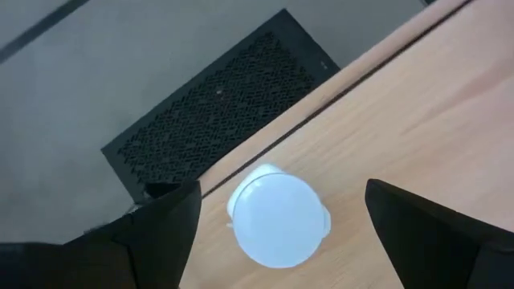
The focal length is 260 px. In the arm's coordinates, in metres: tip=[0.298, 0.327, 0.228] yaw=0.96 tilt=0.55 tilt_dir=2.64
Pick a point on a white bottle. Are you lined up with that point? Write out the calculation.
White bottle: pixel (276, 217)
Spot straight below the gripper: (283, 193)
Offset right in the picture: about -0.003 m
Offset up in the picture: about -0.011 m
Picture right, in the arm's axes = (cos(yaw), sin(yaw)) = (cos(0.96), sin(0.96)) = (0.574, 0.819)
Picture up, in the arm's axes = (-sin(yaw), cos(yaw)) = (-0.819, 0.574)
Move = offset right * picture right + offset up * picture up = -0.003 * (0.574, 0.819) + (-0.011) * (-0.819, 0.574) = (0.007, -0.009) m
Target = tip + move = (0.298, 0.327) + (0.007, -0.009) = (0.305, 0.318) m
Length of the move = sqrt(0.007^2 + (-0.009)^2) = 0.011 m
Lined up (within 0.02 m)? 0.011 < 0.02, so yes
